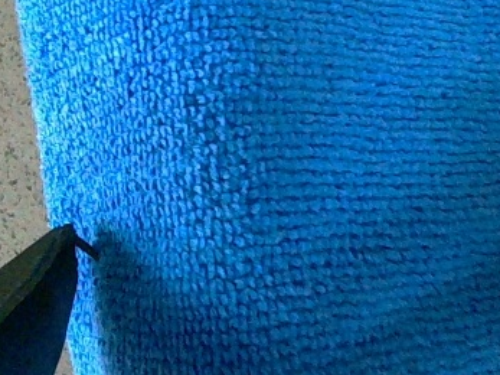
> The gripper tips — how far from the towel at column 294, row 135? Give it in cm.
About 2.3 cm.
